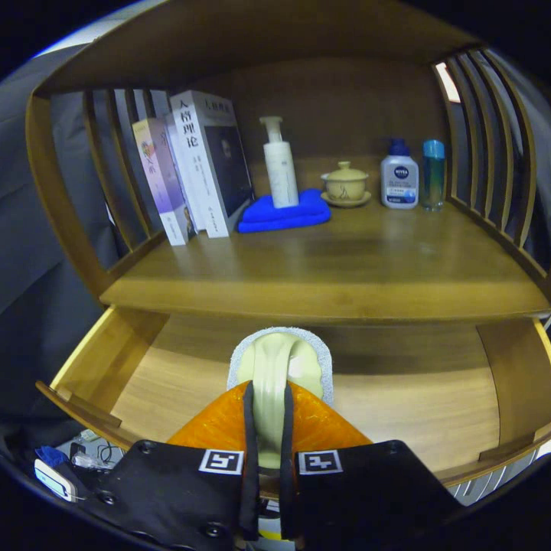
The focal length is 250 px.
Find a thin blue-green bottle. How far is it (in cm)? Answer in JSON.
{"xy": [434, 174], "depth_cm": 29.3}
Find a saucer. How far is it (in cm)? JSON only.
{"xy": [347, 203], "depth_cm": 36.7}
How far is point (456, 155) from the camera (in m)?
0.287
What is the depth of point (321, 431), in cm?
8.3
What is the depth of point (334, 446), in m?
0.072
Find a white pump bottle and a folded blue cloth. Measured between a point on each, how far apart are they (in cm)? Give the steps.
White pump bottle: at (279, 164), depth ≈ 34.3 cm
Folded blue cloth: at (282, 214), depth ≈ 34.4 cm
Gap in the image plane ≈ 9.6 cm
Depth gap = 34.4 - 34.3 = 0.1 cm
Total distance = √(gap in the image plane² + depth gap²) = √(9.6² + 0.1²) = 9.6 cm
